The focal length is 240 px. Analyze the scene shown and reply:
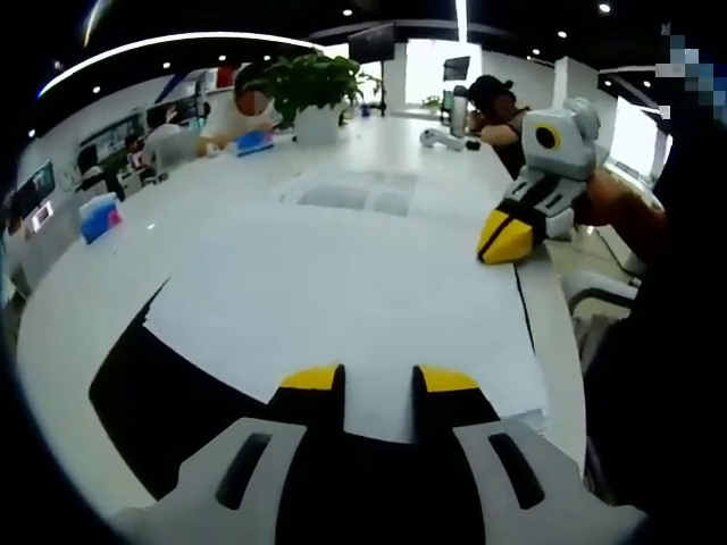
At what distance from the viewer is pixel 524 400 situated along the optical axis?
3.91 inches

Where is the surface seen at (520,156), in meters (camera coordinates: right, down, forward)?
(0.623, -0.469, 0.811)

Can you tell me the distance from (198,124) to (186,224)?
4.03 meters

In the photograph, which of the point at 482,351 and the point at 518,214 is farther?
the point at 518,214

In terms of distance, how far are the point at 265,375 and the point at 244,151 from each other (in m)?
0.76

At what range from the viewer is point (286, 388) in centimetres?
8.1

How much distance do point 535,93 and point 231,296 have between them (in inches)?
231.15

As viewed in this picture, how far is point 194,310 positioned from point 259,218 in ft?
0.47

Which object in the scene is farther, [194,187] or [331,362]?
[194,187]

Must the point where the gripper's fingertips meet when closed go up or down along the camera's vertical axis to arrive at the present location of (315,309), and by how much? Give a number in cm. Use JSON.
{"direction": "up", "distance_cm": 2.1}

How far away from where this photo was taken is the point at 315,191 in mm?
310

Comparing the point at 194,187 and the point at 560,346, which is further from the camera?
the point at 194,187

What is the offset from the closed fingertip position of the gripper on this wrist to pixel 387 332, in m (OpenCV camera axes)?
(0.011, -0.010, 0.019)

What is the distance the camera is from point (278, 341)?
5.35 inches

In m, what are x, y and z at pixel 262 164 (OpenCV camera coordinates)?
(-0.271, -0.247, 0.502)

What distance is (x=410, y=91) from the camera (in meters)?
4.02

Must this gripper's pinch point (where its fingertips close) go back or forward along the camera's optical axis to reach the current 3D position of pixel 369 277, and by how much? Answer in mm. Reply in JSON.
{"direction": "forward", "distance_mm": 57}

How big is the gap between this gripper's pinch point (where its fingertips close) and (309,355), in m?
0.04

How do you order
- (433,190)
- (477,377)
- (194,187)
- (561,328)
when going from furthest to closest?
(194,187)
(433,190)
(561,328)
(477,377)

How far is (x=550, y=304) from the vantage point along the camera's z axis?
0.518 ft

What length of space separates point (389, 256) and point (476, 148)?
640mm

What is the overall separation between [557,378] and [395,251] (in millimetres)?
163

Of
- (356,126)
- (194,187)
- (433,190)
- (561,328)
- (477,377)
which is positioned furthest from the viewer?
(356,126)

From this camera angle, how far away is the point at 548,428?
8.4cm

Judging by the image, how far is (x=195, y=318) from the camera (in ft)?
0.47

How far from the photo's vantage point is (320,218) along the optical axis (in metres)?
0.25

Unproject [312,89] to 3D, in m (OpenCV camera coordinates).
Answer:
(-0.169, -0.483, 0.512)
